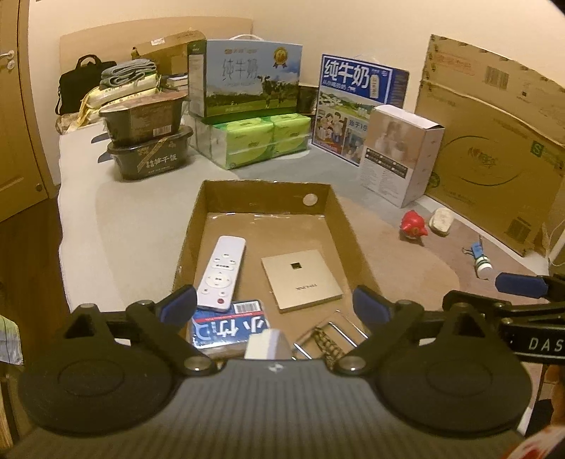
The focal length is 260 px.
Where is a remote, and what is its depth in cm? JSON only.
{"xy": [216, 287], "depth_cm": 27.8}
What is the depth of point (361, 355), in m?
0.063
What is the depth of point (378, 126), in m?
0.492
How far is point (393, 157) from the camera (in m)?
0.489
